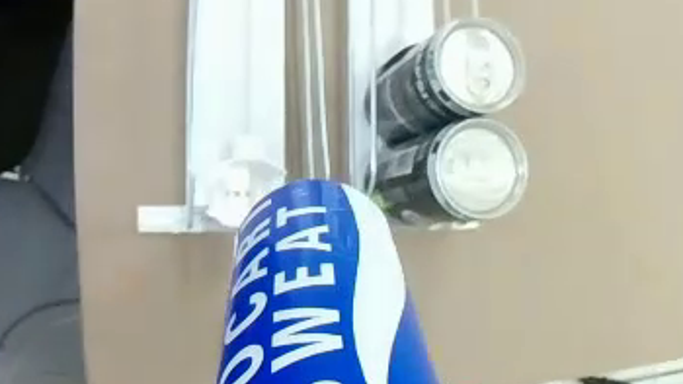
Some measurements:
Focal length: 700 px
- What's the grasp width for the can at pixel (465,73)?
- The real width of the can at pixel (465,73) is roughly 4.7 cm.
